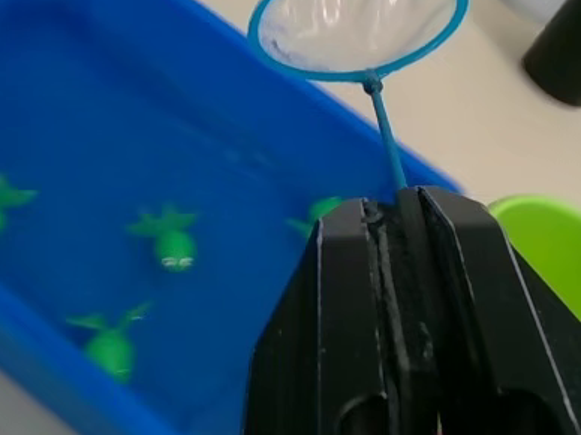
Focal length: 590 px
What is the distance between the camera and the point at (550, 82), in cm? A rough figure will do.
57 cm
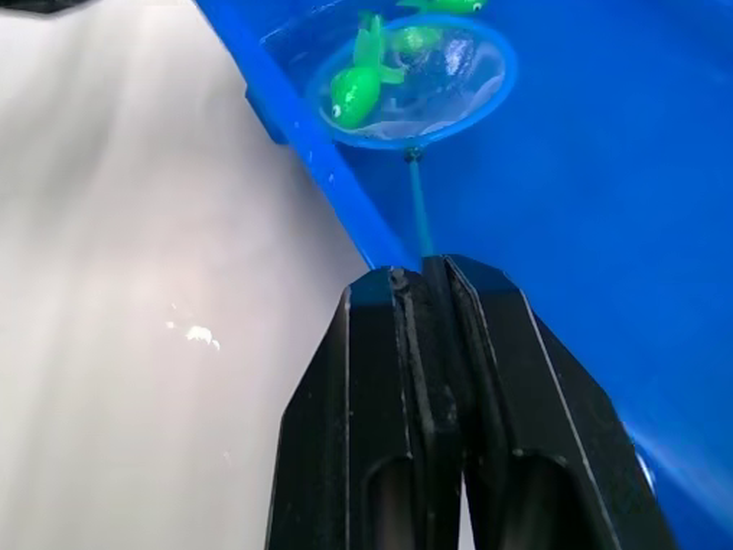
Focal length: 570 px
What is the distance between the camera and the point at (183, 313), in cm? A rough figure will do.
24 cm
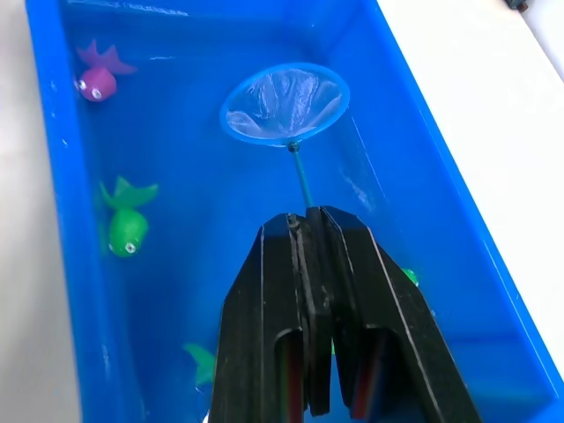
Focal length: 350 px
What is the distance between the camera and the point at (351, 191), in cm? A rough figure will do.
24 cm
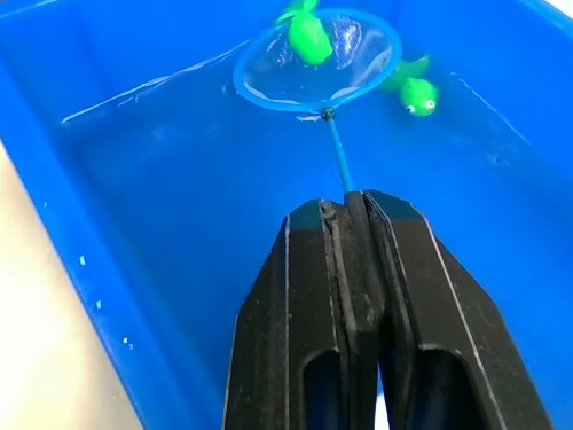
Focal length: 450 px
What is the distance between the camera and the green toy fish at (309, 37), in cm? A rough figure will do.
18 cm
